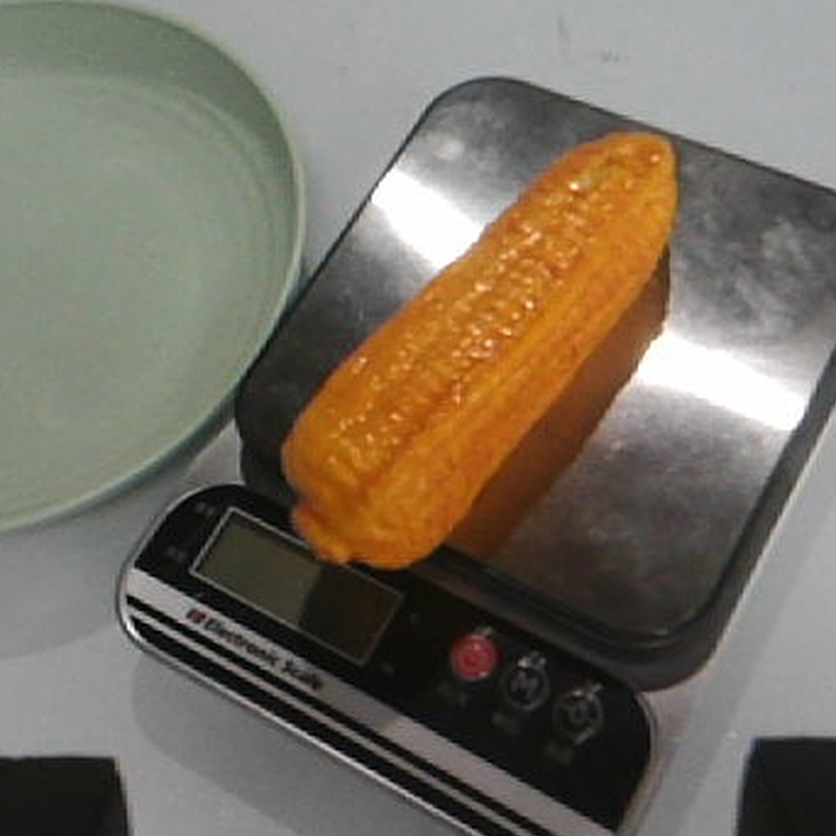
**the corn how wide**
4.2 cm

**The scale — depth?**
29.7 cm

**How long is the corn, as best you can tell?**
13.5 cm

